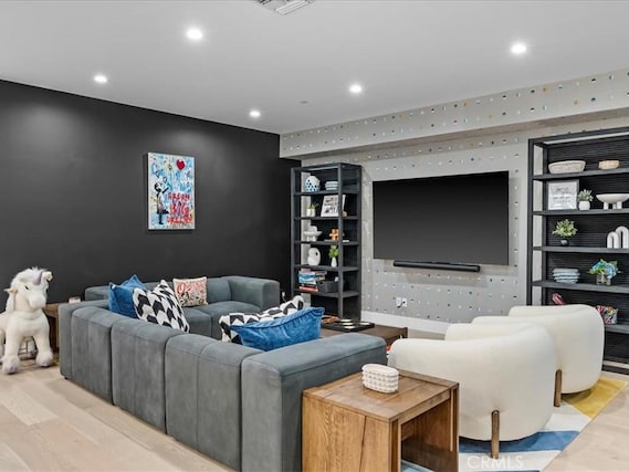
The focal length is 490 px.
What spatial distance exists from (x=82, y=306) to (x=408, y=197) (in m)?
3.76

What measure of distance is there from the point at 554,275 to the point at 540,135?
57.3 inches

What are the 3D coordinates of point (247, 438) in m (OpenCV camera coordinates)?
(-0.31, 0.94, 2.28)

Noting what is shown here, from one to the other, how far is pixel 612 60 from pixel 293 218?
13.6 ft

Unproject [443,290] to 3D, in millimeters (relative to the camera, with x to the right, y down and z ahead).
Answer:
(1527, 639, 5717)

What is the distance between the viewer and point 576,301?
4705 millimetres

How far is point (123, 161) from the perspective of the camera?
5.41 metres

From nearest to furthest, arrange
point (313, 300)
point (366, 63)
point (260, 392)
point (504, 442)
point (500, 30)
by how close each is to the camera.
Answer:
1. point (260, 392)
2. point (504, 442)
3. point (500, 30)
4. point (366, 63)
5. point (313, 300)

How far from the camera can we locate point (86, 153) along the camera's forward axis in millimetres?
5114

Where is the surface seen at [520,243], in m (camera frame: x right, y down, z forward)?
(2.17, 0.08, 5.10)

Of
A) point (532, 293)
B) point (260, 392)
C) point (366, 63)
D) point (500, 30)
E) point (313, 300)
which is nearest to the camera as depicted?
point (260, 392)

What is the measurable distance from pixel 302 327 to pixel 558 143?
3.51m

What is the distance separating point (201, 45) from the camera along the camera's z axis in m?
3.66

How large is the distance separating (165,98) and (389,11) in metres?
2.93

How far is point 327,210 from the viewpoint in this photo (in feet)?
21.7

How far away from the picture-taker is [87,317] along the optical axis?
3517mm

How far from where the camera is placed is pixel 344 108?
5553 mm

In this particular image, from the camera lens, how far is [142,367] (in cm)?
294

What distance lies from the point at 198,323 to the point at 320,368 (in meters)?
2.64

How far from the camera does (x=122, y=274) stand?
5.38 meters

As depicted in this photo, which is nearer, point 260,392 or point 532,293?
point 260,392

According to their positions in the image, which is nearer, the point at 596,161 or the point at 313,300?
the point at 596,161

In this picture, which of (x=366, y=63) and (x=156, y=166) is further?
(x=156, y=166)
